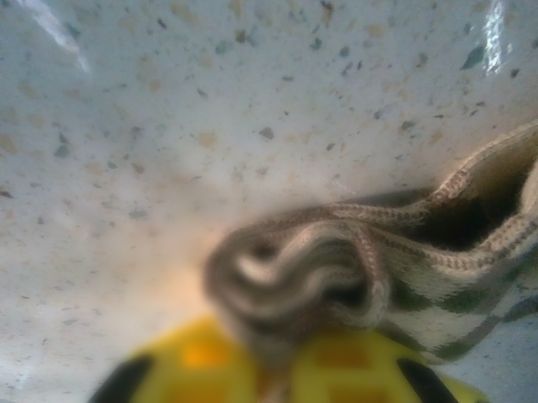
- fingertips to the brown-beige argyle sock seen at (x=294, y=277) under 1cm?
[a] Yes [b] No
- [b]
